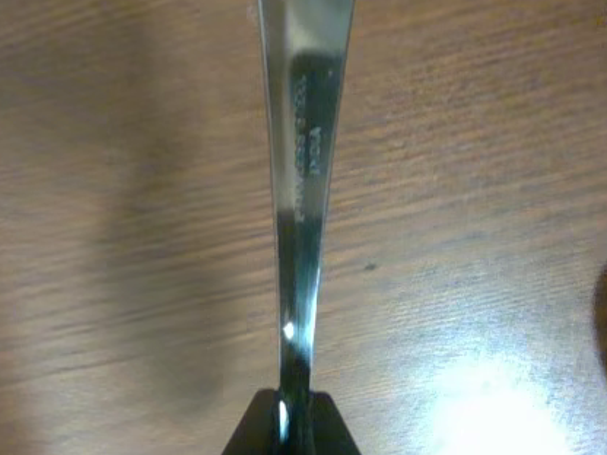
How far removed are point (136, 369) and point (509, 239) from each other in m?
0.132

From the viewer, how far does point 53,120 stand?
0.141m

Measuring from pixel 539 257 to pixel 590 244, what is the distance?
0.67 inches

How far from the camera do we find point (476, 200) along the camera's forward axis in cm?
15.1

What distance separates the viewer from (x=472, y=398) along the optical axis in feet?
0.547

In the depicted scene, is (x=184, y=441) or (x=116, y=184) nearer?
(x=116, y=184)

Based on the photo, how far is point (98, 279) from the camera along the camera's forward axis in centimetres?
15.2

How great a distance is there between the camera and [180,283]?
6.03 inches

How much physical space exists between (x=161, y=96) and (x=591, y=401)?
179 mm

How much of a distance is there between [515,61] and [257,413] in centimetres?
12.4

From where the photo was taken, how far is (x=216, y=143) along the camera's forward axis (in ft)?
0.473

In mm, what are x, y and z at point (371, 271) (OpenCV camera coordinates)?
(22, 15, 155)

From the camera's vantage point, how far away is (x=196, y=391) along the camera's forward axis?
162mm

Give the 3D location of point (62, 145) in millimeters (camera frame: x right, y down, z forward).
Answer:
(-74, -25, 142)

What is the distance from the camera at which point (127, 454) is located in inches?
6.55

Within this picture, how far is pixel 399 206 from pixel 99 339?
4.26 inches

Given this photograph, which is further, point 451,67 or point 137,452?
point 137,452

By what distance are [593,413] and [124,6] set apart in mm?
206

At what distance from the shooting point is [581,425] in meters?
0.171

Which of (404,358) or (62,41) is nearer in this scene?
(62,41)

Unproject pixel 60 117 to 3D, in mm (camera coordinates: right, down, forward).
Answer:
(-73, -33, 141)
